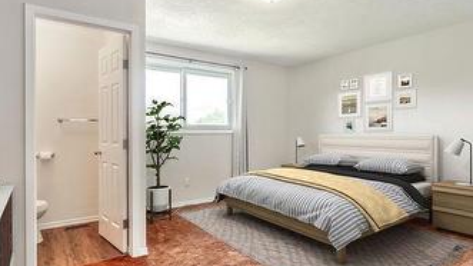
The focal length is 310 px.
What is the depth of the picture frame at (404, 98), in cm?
419.5
